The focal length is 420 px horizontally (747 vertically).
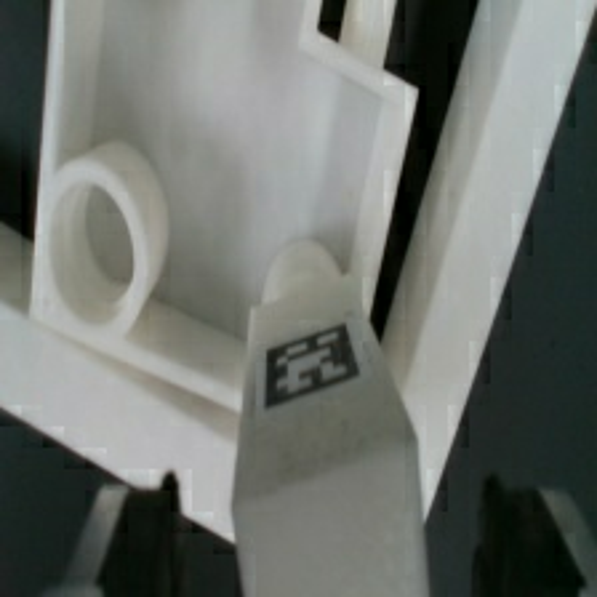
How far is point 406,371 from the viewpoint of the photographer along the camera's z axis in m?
0.140

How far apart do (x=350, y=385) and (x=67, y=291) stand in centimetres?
9.8

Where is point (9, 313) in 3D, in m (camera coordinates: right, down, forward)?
(-0.090, 0.003, 0.130)

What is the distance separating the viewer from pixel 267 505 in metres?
0.068

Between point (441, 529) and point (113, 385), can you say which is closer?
point (113, 385)

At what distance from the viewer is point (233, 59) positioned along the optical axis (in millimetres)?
145

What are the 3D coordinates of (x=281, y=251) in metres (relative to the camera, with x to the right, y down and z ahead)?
(-0.008, -0.009, 0.157)

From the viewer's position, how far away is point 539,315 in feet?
0.551

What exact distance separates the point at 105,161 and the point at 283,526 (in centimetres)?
9.4

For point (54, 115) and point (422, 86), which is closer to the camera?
point (54, 115)

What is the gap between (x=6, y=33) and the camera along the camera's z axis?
5.56 inches

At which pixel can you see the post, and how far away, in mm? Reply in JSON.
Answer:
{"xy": [321, 401], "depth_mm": 82}

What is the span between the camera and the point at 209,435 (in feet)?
0.463

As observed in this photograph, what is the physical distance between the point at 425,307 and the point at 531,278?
58 mm

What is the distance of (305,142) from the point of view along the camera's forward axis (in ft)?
0.494

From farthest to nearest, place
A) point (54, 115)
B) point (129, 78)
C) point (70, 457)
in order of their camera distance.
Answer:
1. point (70, 457)
2. point (129, 78)
3. point (54, 115)

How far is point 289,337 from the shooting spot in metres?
0.106

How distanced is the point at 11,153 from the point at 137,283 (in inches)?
2.32

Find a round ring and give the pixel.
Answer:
(107, 235)
